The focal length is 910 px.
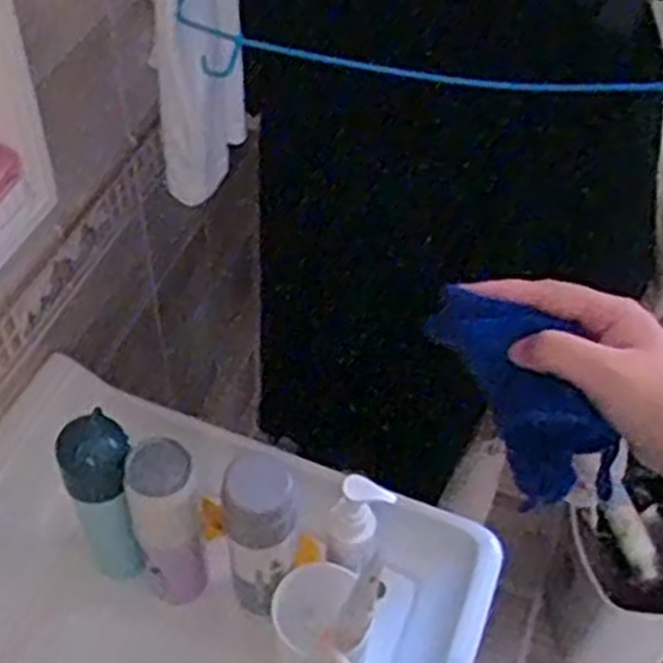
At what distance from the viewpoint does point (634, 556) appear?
1.484 metres

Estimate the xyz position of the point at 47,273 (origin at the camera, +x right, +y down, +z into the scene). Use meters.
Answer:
(-0.285, -0.057, 0.888)

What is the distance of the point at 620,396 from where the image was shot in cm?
50.5

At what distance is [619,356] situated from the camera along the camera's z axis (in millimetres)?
499

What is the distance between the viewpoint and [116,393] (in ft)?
3.082

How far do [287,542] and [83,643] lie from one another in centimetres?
21.9

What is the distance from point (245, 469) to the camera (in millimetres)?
682

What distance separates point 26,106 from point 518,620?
1.392 meters

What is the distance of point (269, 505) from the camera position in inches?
26.90

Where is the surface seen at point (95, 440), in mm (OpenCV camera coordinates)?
(-192, 88, 722)

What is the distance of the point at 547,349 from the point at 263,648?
0.445 meters

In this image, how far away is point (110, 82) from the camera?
928mm

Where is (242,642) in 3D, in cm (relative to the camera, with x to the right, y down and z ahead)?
(-8.1, 27.7, 81.5)

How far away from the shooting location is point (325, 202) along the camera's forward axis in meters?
1.024

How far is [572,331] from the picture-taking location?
53.0 centimetres
